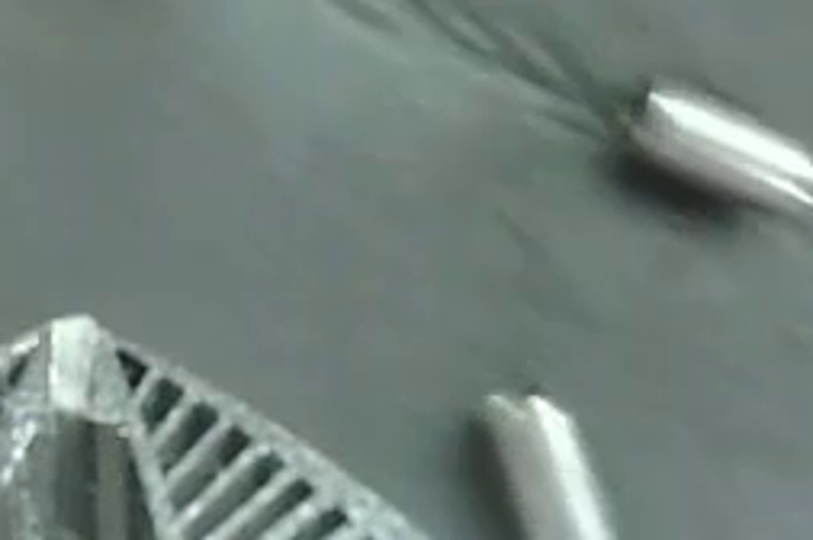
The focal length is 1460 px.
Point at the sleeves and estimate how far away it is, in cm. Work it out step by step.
Position in the image: (551, 490)
Edge pixels: (511, 502), (592, 470)
Apparent span = √((592 − 511)² + (502 − 470)²) = 87 px
Physical span ≈ 1.6 cm
Depth = focal length × physical span / apparent span = 1460 × 1.6 / 87 = 26.9 cm
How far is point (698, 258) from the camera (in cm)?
28.8
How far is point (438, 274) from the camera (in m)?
0.28
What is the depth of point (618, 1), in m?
0.29
